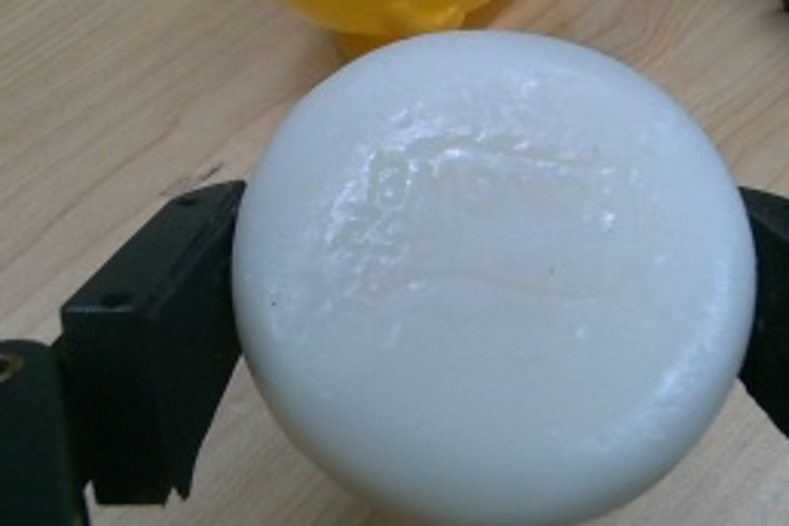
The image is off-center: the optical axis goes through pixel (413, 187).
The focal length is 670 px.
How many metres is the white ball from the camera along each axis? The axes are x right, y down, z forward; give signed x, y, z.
(0.009, 0.008, 0.075)
